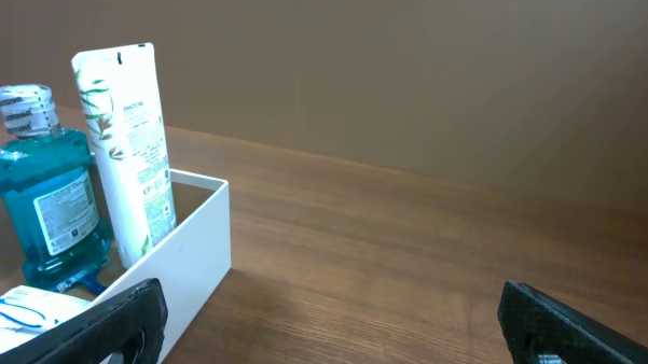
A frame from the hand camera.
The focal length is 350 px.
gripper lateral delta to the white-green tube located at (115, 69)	left 155 mm
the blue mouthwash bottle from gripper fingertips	288 mm
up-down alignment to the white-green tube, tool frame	up 35 mm
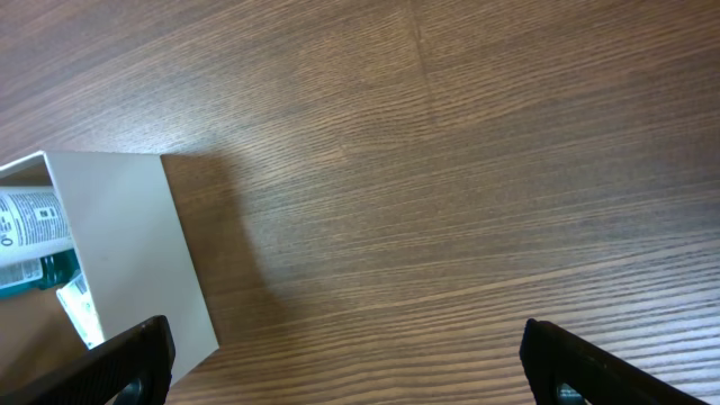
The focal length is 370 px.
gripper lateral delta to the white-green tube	left 224 mm
